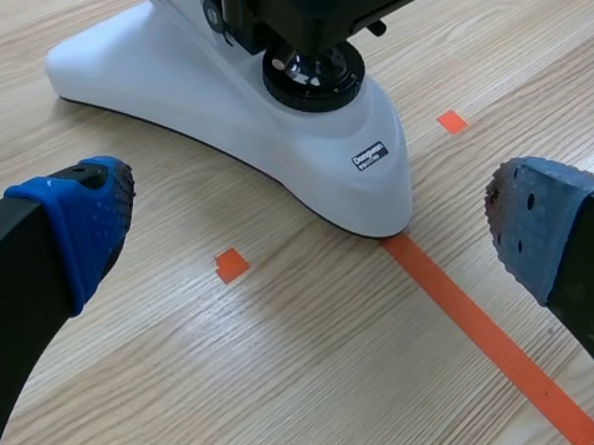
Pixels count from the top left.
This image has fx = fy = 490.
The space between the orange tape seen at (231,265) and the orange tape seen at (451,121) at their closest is 8 inches.
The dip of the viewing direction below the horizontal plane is 60 degrees.
